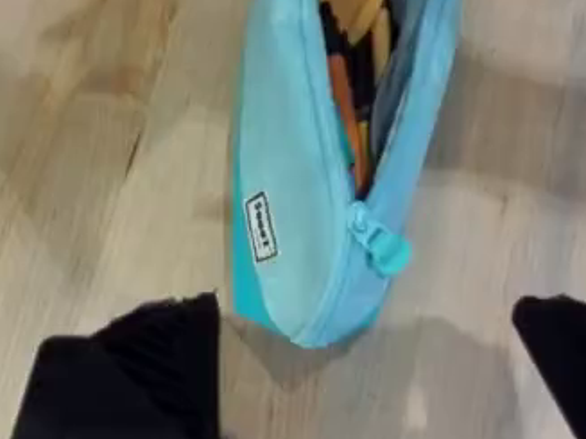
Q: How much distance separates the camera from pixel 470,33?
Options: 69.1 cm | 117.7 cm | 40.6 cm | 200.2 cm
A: 40.6 cm
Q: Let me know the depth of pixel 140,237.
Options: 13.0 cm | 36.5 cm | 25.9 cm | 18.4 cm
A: 36.5 cm
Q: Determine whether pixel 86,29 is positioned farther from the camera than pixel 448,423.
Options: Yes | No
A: Yes
